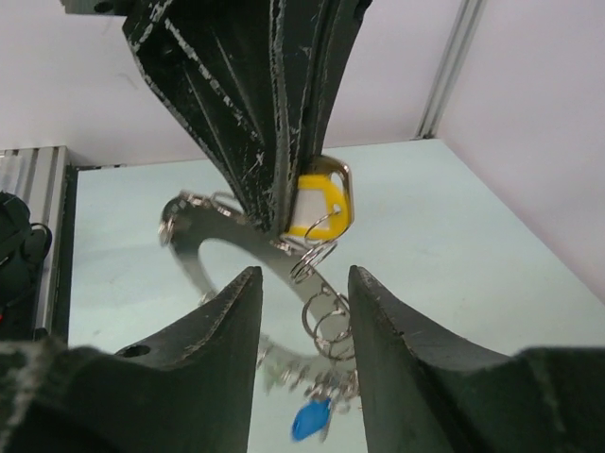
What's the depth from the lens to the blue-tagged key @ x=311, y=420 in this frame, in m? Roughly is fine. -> about 0.42 m
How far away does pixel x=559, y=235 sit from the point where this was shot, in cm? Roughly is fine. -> about 65 cm
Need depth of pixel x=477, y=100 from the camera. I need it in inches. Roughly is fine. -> about 31 in
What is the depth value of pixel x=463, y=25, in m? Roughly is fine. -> about 0.76 m
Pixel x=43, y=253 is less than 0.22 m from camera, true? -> no
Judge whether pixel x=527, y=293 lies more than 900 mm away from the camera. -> no
